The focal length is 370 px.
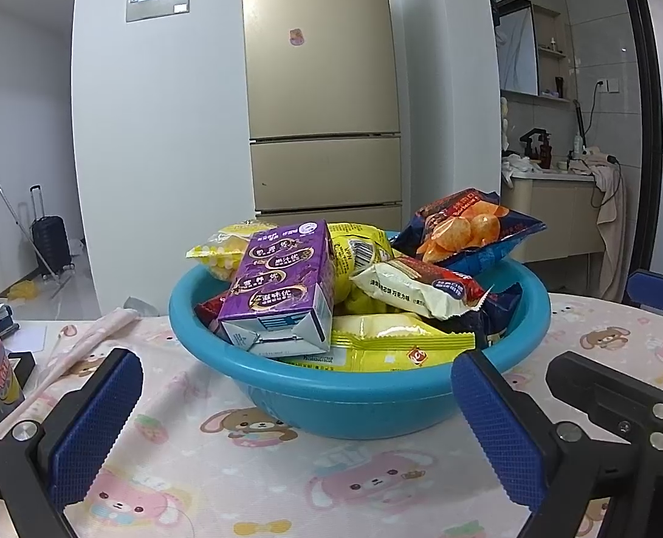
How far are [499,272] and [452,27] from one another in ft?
4.382

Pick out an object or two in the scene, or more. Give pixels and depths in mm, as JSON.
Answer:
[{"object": "table", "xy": [298, 514], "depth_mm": 207}, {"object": "blue basin", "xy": [359, 396], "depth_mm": 193}, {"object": "purple carton", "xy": [283, 296], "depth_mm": 229}]

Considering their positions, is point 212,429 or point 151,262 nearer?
point 212,429

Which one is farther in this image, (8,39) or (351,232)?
(8,39)

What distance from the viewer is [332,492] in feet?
0.741

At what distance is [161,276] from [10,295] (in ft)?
5.628

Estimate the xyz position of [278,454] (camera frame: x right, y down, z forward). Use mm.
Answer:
(-38, 144, 262)

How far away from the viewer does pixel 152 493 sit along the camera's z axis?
208 millimetres

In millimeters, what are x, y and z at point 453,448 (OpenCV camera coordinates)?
(98, 142, 260)

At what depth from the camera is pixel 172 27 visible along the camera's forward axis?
1402 millimetres

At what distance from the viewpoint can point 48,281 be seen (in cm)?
255.8

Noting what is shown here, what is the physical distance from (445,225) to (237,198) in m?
1.554

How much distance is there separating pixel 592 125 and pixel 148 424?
100.97 inches

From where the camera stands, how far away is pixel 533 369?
34.7cm

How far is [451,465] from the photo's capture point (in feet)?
0.796

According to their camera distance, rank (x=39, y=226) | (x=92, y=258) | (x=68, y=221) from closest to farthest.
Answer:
(x=92, y=258) < (x=39, y=226) < (x=68, y=221)

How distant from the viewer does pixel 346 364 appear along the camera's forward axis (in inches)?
9.82

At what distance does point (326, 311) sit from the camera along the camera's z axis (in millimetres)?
241
